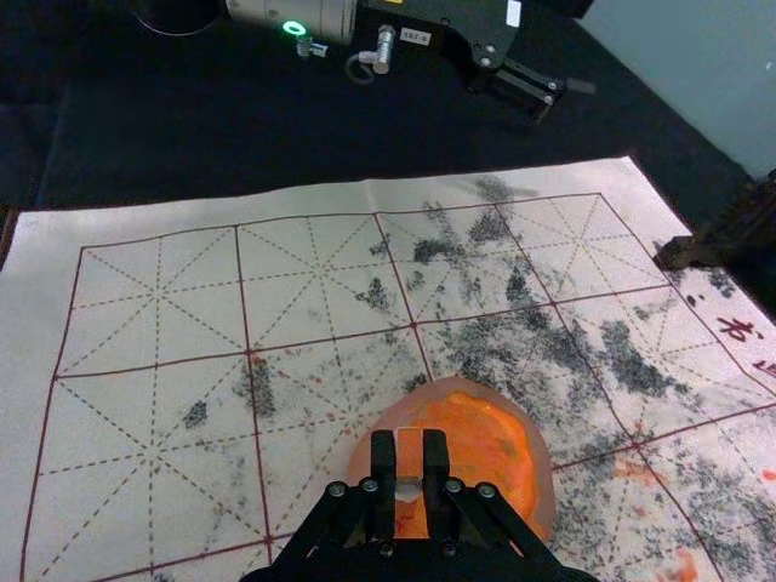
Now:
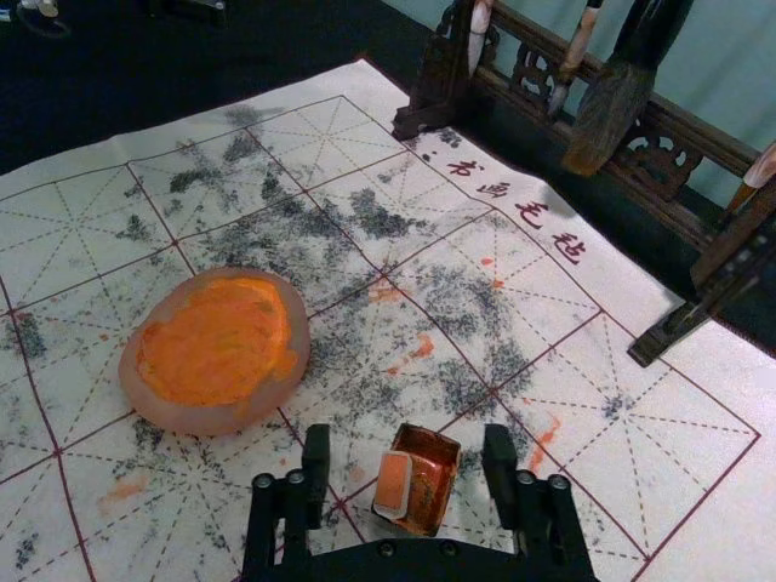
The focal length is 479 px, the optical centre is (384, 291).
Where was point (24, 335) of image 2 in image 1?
[257, 385]
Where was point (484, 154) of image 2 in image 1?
[763, 317]
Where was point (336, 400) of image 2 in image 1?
out of view
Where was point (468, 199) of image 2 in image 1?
[742, 374]
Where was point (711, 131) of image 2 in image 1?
out of view
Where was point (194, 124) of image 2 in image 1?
[444, 185]
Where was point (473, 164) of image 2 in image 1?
[749, 327]
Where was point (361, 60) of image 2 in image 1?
[626, 157]
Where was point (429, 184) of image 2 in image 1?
[694, 338]
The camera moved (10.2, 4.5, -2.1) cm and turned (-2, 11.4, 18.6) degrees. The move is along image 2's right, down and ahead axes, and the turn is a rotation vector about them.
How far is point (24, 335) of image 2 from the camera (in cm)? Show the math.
Same point in image 1: (257, 385)
Lens distortion: small
With the camera's turn undone = (257, 385) rotated by (2, -11.4, -18.6) degrees = (189, 427)
Parallax in x = 189 - 24 = 165 px
Pixels from centre = 189 - 384 = -195 px
Depth = (focal length * move right - pixels from centre * move ahead) / parallax = (479 * 10.2 - (-195) * (-2.1)) / 165 = (4885.8 - 409.5) / 165 = 4476.3 / 165 = 27.1 cm
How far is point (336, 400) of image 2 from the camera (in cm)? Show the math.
Same point in image 1: out of view, so can't triangulate
Depth by eye ~ 25.2 cm
